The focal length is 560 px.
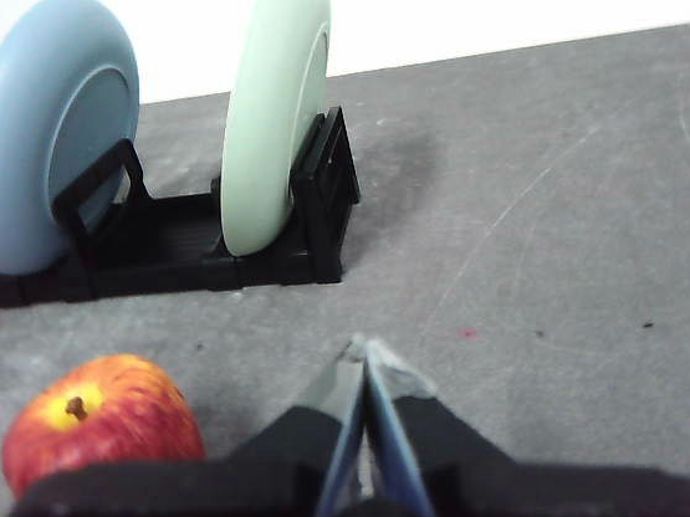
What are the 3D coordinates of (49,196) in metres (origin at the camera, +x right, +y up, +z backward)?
(-0.188, 0.039, -0.365)

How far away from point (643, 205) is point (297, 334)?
0.797ft

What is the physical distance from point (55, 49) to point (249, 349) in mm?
206

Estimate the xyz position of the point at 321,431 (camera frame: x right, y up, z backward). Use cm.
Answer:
(-0.4, -2.7, -8.8)

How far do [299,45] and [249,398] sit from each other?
0.188 m

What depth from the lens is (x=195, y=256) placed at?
1.388 ft

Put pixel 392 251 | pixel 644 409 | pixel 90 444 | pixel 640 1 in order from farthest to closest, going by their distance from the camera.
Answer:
1. pixel 640 1
2. pixel 392 251
3. pixel 644 409
4. pixel 90 444

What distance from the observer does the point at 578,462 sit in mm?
231

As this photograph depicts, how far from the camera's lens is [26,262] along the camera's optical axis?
38.1 cm

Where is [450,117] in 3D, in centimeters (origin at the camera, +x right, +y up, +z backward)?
(10.7, 14.3, -56.0)

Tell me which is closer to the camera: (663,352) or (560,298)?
(663,352)

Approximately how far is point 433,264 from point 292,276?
0.306 feet

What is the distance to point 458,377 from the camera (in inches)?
11.12

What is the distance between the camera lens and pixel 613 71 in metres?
0.570

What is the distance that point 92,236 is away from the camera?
417mm

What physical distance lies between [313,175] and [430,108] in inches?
11.86

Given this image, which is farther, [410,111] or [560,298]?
[410,111]

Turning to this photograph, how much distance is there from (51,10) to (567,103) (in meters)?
0.432

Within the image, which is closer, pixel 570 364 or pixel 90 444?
pixel 90 444

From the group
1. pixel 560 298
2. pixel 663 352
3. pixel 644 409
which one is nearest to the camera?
pixel 644 409

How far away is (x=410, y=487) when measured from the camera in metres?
0.080

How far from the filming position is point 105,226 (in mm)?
438

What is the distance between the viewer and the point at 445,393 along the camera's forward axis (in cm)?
27.6
